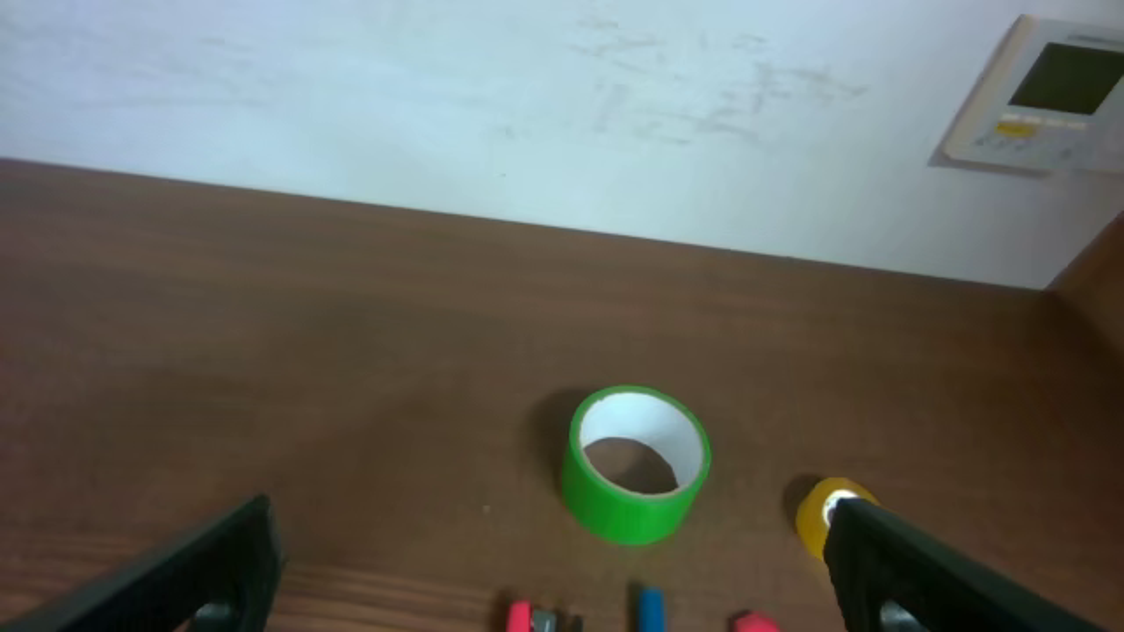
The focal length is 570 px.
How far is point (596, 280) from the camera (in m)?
0.557
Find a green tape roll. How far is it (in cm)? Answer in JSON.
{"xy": [634, 413], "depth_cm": 39.6}
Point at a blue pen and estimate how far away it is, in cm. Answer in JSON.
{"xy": [650, 596], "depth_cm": 31.9}
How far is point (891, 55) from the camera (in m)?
0.499
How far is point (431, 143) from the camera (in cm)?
56.6
